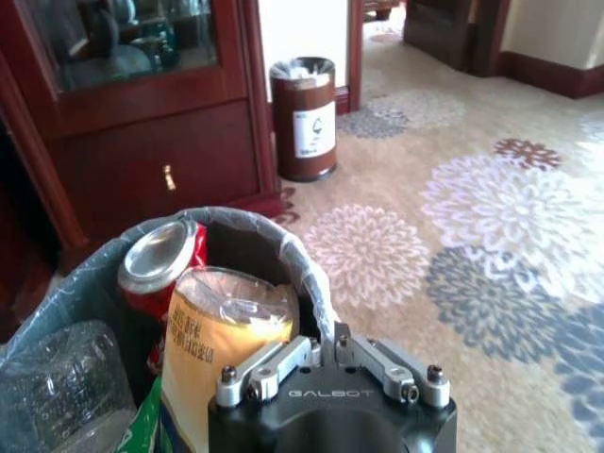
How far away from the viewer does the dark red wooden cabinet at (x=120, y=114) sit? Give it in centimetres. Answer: ~70.4 centimetres
